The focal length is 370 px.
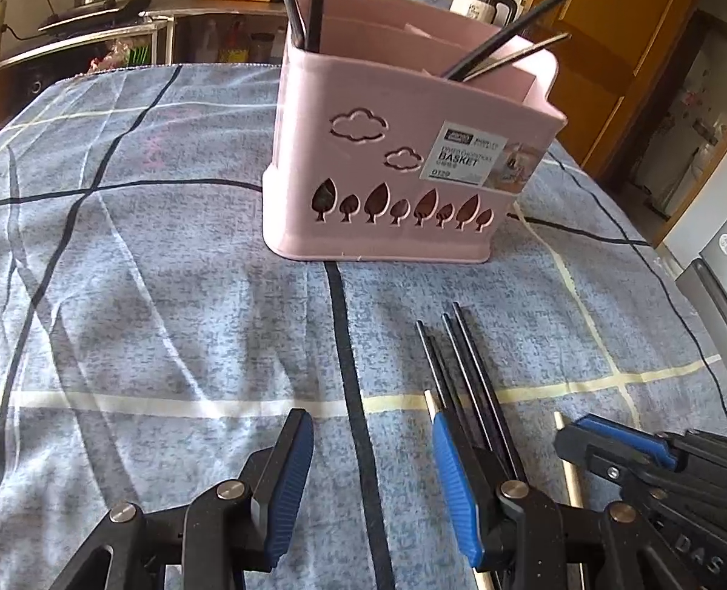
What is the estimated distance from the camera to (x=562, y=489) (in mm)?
141

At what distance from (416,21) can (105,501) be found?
293 mm

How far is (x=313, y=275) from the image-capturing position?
7.56 inches

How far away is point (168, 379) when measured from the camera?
0.136 meters

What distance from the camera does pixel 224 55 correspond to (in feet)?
3.732

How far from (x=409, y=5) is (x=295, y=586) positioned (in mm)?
298

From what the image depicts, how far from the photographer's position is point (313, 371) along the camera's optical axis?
157mm

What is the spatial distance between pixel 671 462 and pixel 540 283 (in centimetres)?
14.7

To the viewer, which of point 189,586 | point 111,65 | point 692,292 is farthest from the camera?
point 111,65

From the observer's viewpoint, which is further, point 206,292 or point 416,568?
point 206,292

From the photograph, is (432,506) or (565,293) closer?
(432,506)

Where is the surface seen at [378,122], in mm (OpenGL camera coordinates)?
(6, 77, -153)

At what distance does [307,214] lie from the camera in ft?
0.617

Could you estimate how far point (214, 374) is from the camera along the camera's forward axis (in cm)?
14.3

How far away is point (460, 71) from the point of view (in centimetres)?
13.9

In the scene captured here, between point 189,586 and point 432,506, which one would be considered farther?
point 432,506

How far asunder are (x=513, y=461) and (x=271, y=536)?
0.120 m

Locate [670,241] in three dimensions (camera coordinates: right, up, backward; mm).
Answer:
(2285, 456, -2069)

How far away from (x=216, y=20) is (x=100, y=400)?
1467 millimetres

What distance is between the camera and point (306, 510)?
0.117m

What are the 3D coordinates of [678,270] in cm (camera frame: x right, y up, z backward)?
(215.7, 22.0, -188.8)

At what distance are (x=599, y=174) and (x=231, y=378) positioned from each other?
208.0 cm

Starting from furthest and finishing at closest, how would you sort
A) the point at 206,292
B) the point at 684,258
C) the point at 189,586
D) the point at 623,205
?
the point at 623,205 → the point at 684,258 → the point at 206,292 → the point at 189,586
